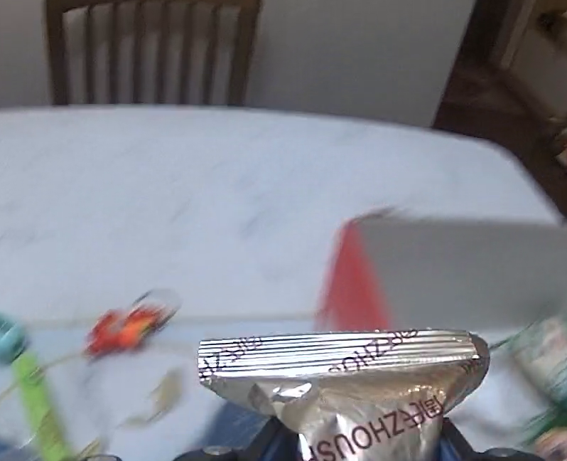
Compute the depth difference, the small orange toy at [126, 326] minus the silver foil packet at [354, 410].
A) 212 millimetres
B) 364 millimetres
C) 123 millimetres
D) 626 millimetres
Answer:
A)
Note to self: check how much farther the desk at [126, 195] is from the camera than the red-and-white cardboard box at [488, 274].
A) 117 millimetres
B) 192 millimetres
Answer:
A)
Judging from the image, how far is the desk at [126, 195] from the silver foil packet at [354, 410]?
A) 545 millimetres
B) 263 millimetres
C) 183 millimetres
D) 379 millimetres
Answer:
D)
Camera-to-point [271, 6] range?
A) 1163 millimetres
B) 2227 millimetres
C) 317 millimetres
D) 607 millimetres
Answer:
A)
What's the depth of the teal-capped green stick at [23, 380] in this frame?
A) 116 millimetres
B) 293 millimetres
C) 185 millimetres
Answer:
B)
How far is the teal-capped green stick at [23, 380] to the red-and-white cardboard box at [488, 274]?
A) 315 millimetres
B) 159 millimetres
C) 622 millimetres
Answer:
A)
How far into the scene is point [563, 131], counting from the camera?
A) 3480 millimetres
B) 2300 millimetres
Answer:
B)
